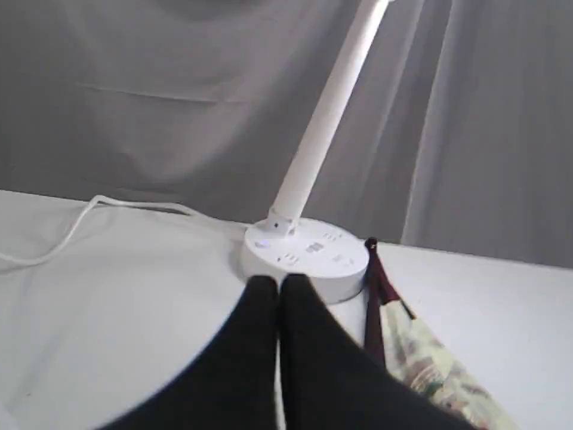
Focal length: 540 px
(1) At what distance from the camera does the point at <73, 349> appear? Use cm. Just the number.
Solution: 45.6
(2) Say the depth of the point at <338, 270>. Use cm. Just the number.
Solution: 58.8
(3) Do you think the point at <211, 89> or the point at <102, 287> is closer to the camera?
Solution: point at <102, 287>
